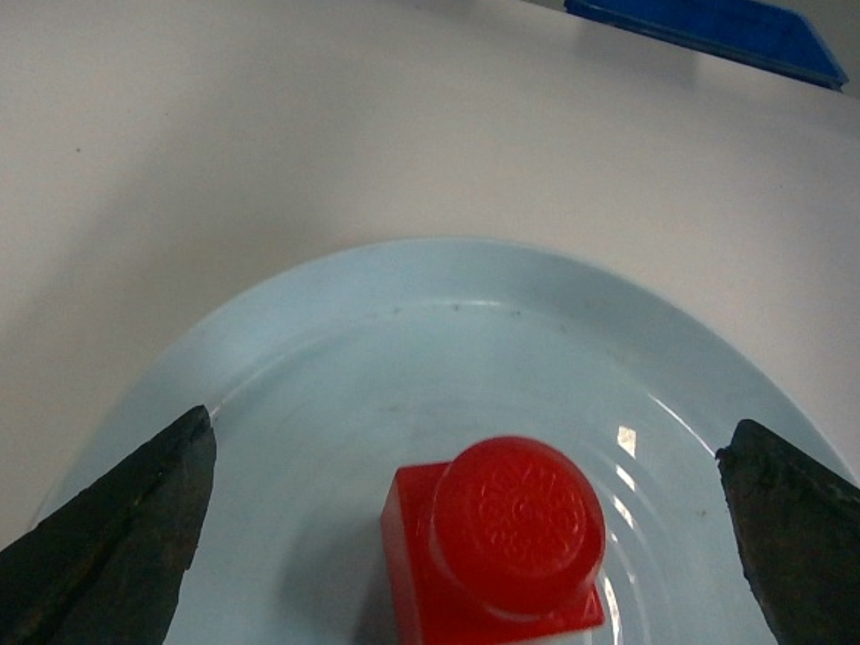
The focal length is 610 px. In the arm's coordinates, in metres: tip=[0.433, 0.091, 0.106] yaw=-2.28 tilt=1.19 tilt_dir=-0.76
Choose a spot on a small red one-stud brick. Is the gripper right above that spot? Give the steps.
Small red one-stud brick: at (497, 555)
Where the gripper would land: (467, 428)
Error right in the image ≈ 0.003 m
Error up in the image ≈ -0.020 m
Image right, in the arm's axes = (cos(yaw), sin(yaw)) = (cos(-2.28), sin(-2.28)) = (-0.651, -0.759)
Image up, in the arm's axes = (-sin(yaw), cos(yaw)) = (0.759, -0.651)
Move = error right × image right + error up × image up = 0.003 × (-0.651, -0.759) + (-0.020) × (0.759, -0.651) = (-0.017, 0.011) m
New position = tip + move = (0.433, 0.091) + (-0.017, 0.011) = (0.416, 0.102) m
Length of the move = √((-0.017)² + 0.011²) = 0.02025 m
Lined up (within 0.02 m)? 0.02025 ≥ 0.02, so no
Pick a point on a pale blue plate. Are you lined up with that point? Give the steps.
Pale blue plate: at (374, 357)
Where the gripper would land: (467, 428)
Error right in the image ≈ -0.014 m
Error up in the image ≈ 0.043 m
Image right, in the arm's axes = (cos(yaw), sin(yaw)) = (cos(-2.28), sin(-2.28)) = (-0.651, -0.759)
Image up, in the arm's axes = (-sin(yaw), cos(yaw)) = (0.759, -0.651)
Move = error right × image right + error up × image up = -0.014 × (-0.651, -0.759) + 0.043 × (0.759, -0.651) = (0.042, -0.017) m
New position = tip + move = (0.433, 0.091) + (0.042, -0.017) = (0.475, 0.074) m
Length of the move = √(0.042² + (-0.017)²) = 0.045 m
Lined up (within 0.02 m)? 0.045 ≥ 0.02, so no
